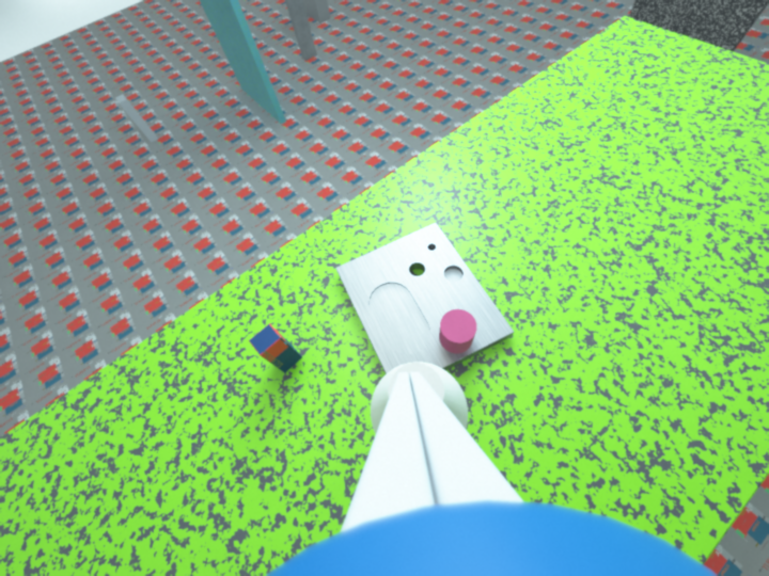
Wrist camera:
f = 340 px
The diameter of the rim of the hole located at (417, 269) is 22 millimeters.
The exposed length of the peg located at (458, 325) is 37 millimeters.
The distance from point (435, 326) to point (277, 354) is 184 millimeters.
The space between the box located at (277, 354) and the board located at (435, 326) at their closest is 84 millimeters.
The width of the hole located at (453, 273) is 25 millimeters.
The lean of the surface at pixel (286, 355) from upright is 0°.
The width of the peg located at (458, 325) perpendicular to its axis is 39 millimeters.
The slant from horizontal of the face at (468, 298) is 0°.
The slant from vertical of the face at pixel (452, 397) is 26°.
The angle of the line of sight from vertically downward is 29°.
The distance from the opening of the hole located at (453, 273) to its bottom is 9 millimeters.
